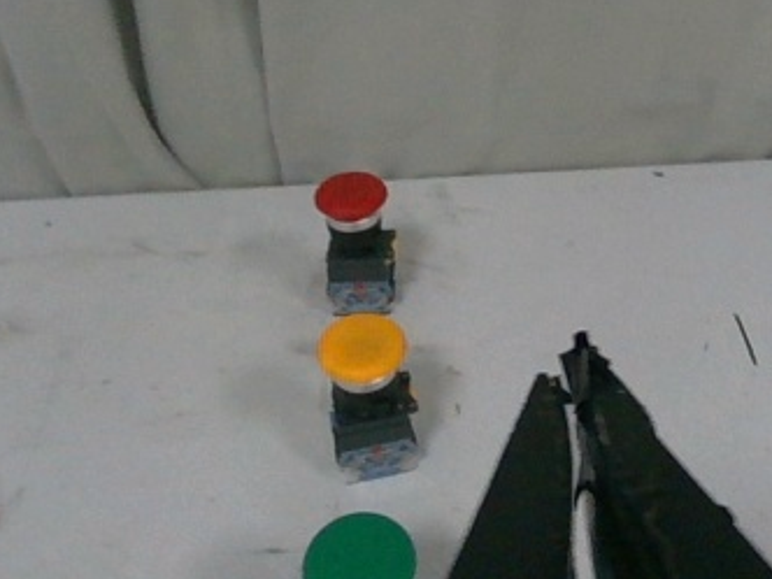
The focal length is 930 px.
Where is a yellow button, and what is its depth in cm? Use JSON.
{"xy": [366, 345], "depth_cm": 39.1}
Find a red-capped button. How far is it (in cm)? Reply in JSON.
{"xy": [349, 196], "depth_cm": 48.0}
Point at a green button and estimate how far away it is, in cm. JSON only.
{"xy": [359, 556], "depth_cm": 30.5}
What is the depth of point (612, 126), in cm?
59.3
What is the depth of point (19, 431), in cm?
45.5
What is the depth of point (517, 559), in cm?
7.0
